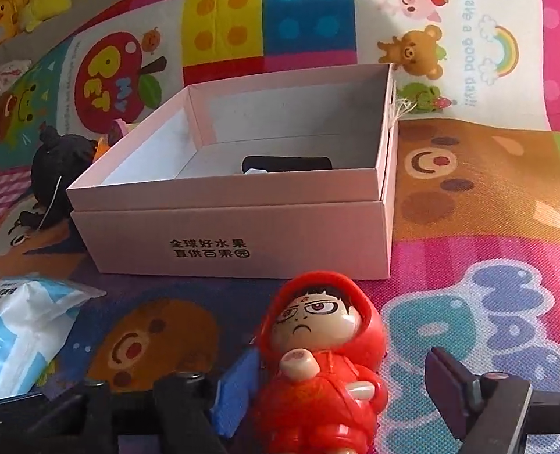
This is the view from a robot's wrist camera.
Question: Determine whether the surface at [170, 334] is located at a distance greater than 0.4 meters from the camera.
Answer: No.

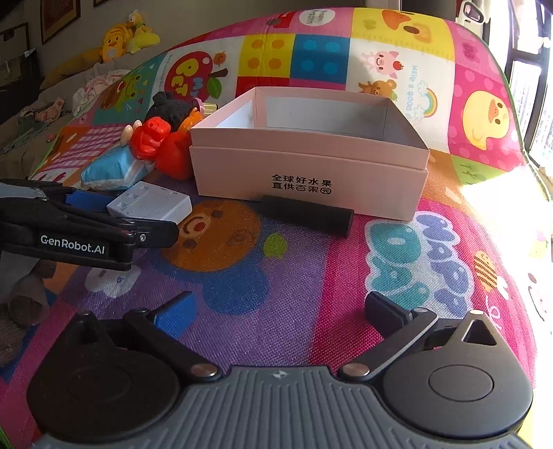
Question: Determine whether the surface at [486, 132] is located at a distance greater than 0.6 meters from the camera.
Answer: No.

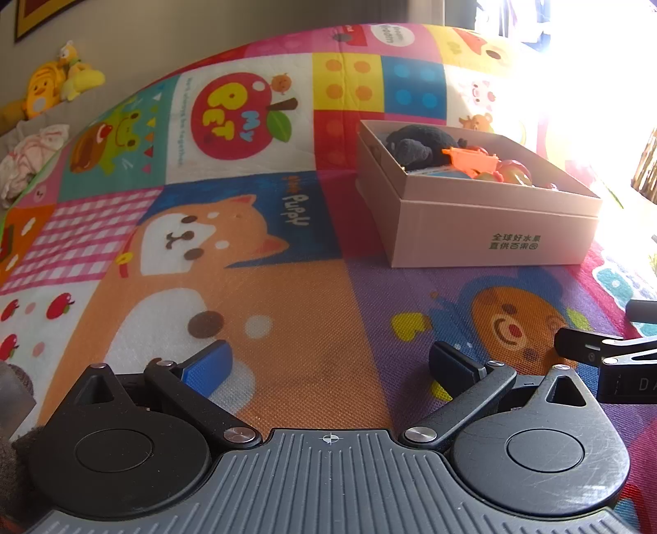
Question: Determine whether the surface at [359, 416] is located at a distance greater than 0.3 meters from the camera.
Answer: No.

